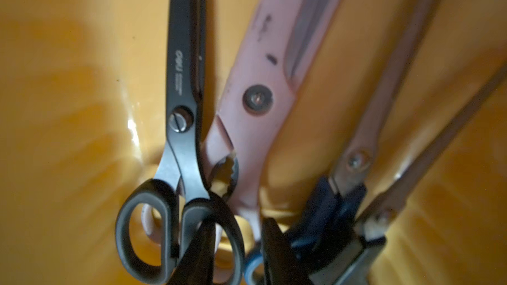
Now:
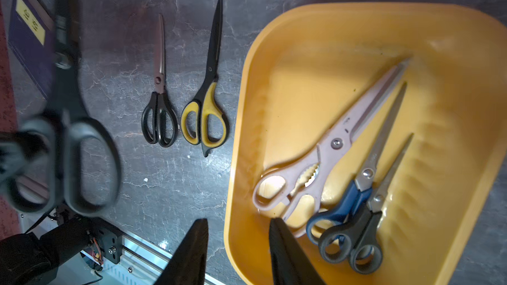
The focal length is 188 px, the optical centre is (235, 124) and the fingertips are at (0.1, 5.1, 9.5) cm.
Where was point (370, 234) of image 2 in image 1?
[355, 275]
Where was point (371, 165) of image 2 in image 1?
[367, 144]
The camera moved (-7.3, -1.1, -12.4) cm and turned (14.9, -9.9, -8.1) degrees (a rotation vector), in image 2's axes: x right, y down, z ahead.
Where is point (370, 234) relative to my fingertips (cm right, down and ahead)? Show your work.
Same point in image 1: (355, 275)
Lens distortion: small
Without the rotation = (355, 275) rotated by (-14.9, 9.9, 8.1) degrees = (425, 452)
Shift in y = 452 − 234 = 218 px
Pixels from centre = 452 − 124 = 328 px
Depth = (focal length × move down − pixels from centre × move ahead) / shift = (188 × (-1.1) − 328 × (-12.4)) / 218 = (-206.8 − (-4067.2)) / 218 = 3860.4 / 218 = 17.7 cm
Right of the camera ≈ 12.7 cm
Down from the camera ≈ 9.7 cm
From the fingertips = (right, down, depth) − fingertips = (12.7, 9.7, 17.7) − (0.1, 5.1, 9.5) = (12.6, 4.6, 8.2) cm
Would the fingertips close on that exact spot? no
